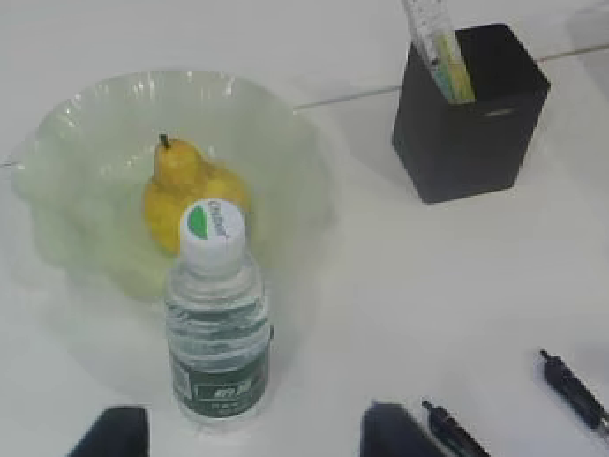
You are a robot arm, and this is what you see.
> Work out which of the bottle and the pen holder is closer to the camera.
The nearer one is the bottle.
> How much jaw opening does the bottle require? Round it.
Looks like 5 centimeters.
